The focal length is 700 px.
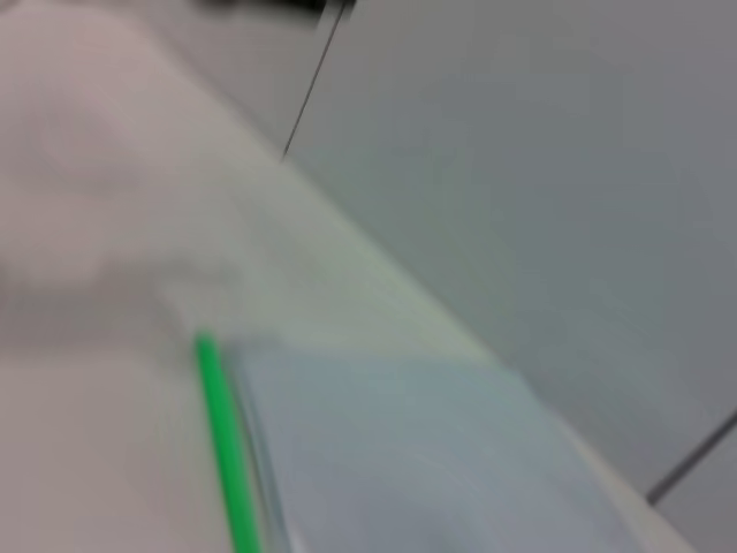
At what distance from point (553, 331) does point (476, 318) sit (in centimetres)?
6.3

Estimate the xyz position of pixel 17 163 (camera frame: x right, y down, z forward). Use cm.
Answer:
(-23.4, -7.5, 46.1)

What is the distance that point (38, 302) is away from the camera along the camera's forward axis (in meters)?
0.36

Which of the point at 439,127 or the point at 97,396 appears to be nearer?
the point at 97,396

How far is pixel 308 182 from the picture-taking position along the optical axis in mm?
624

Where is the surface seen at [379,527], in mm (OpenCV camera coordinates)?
(2, 119, 336)

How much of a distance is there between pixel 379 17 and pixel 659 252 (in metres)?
0.29

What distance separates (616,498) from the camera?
43.4 cm

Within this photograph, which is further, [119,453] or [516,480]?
[516,480]

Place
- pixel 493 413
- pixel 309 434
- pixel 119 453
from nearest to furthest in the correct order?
pixel 119 453 < pixel 309 434 < pixel 493 413

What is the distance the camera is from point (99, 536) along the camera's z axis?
0.903 ft

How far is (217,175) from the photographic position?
0.56 meters

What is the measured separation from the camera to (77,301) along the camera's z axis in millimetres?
377

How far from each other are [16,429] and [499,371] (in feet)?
1.02

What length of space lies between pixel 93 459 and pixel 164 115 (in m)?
0.39

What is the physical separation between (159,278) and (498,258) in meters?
0.23

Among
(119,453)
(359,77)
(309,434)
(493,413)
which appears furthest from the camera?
(359,77)

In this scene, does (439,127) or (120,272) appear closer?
(120,272)

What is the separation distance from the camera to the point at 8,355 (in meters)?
0.33

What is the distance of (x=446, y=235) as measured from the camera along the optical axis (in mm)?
535

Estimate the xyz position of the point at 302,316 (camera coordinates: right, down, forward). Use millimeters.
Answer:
(-48, 25, 453)

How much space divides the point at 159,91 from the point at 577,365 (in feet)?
1.47

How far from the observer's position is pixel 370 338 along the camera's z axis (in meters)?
0.47
